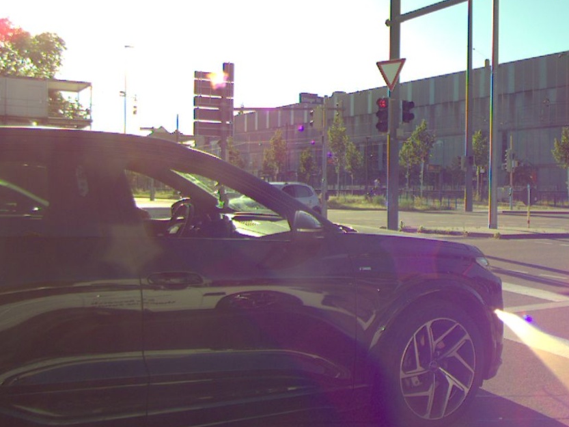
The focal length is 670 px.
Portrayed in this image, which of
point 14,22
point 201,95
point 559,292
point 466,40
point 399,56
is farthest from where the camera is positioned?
point 14,22

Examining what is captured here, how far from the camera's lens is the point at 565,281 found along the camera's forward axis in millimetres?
9089

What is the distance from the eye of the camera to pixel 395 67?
15.9 meters

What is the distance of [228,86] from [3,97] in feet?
67.0

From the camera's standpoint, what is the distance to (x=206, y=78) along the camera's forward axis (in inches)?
1306

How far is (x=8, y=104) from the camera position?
46.8 meters

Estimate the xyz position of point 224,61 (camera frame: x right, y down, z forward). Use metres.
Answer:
(-2.93, -7.24, 33.55)

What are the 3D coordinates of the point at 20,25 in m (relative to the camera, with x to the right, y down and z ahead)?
(-24.74, -17.14, 65.95)

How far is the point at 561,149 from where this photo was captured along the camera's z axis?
51.5 meters

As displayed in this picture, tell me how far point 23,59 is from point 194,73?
46.7 meters

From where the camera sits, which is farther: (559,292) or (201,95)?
(201,95)

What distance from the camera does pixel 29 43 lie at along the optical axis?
6601cm

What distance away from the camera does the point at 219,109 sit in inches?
1303

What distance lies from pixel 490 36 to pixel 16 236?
1818cm

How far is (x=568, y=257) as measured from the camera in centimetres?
1165

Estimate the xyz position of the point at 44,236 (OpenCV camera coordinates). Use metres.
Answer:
(-1.04, 0.09, 3.10)

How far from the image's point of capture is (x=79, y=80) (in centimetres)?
5006

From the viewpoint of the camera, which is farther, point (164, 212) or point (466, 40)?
point (466, 40)

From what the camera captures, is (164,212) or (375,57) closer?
(164,212)

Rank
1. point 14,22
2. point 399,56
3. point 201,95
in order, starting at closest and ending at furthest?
point 399,56, point 201,95, point 14,22

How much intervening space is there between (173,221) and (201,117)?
28.9 metres

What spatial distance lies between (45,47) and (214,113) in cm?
4037

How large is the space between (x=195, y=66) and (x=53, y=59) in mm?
40559
